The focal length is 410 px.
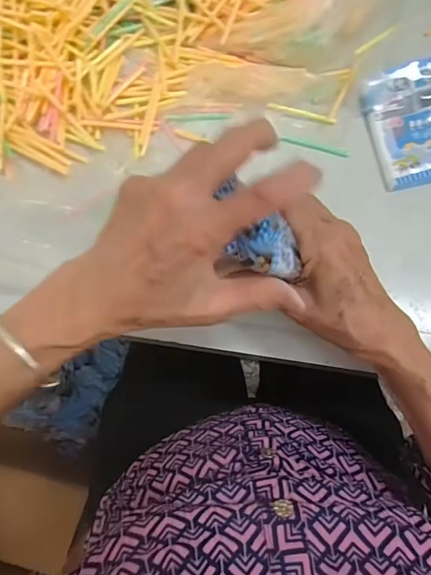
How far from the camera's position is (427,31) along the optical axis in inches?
15.75

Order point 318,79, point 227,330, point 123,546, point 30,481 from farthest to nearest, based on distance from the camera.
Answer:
point 30,481
point 318,79
point 227,330
point 123,546

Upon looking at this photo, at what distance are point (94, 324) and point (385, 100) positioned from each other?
0.321 m

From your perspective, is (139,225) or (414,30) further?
(414,30)

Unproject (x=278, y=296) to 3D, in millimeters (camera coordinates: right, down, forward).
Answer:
(37, 6, 242)

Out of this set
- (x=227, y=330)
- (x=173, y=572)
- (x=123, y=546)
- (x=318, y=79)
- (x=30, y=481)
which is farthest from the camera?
(x=30, y=481)

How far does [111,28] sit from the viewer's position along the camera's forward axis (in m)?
0.394

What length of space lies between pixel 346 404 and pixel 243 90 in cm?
36.7

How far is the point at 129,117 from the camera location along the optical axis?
1.250 feet

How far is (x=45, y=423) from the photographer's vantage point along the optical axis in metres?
0.858

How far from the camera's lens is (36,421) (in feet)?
2.838

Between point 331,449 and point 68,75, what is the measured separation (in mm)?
393

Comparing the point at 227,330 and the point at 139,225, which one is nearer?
the point at 139,225

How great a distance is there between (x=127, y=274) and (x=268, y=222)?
0.084 meters

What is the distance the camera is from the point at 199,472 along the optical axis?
1.068 ft

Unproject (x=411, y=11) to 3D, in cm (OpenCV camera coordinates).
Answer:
(18.1, -25.3, 39.5)

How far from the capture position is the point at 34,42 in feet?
1.229

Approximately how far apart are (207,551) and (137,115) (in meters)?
0.344

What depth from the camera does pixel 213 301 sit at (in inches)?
9.42

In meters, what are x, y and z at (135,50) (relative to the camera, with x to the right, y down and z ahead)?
(-0.072, -0.213, 0.398)

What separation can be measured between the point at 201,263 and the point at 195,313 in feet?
0.094

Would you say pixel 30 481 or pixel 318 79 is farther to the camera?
pixel 30 481

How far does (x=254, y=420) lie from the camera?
37.3 centimetres
